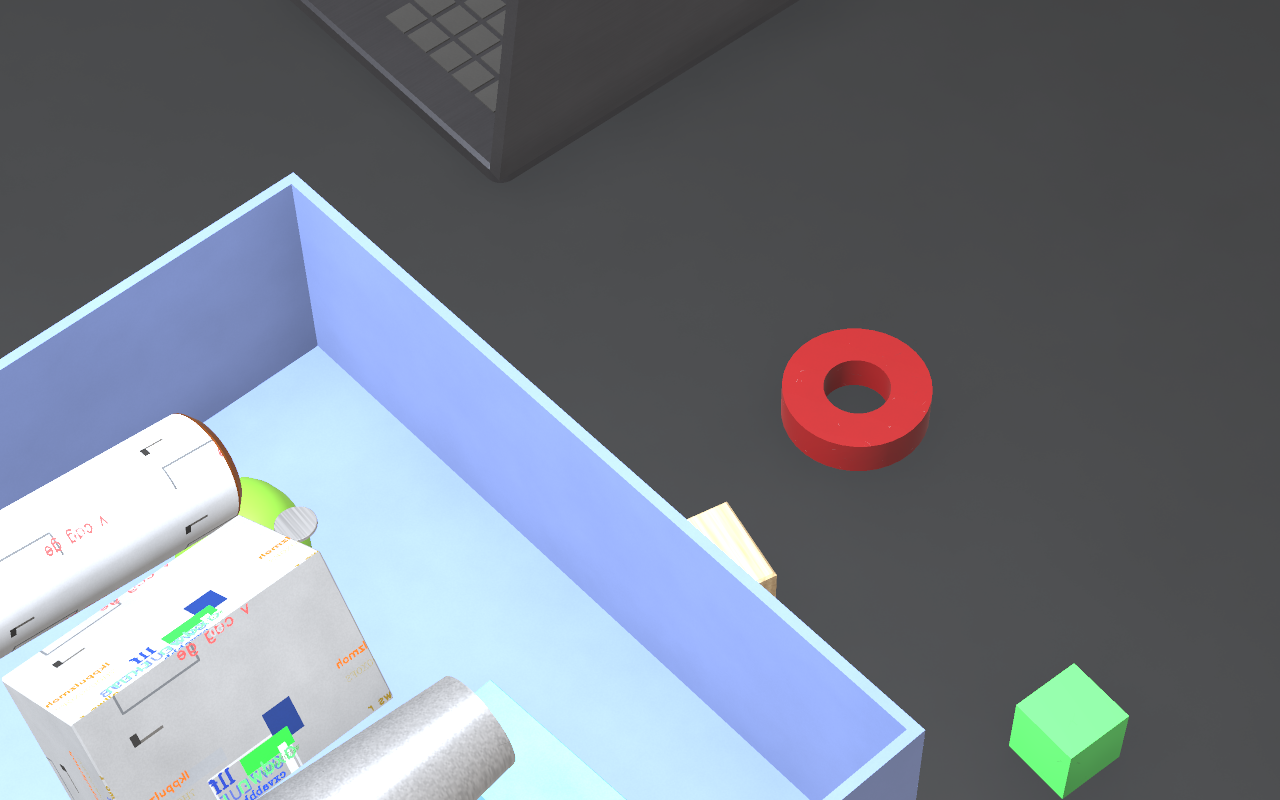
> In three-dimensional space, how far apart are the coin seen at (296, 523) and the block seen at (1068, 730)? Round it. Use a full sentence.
The block seen at (1068, 730) lies at a distance from the coin seen at (296, 523) of about 35 centimetres.
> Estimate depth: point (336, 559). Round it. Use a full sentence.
Looking through the camera, point (336, 559) is about 128 centimetres away.
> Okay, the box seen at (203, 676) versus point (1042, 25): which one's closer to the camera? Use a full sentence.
Between point (1042, 25) and the box seen at (203, 676), the nearer to the camera turns out to be the box seen at (203, 676).
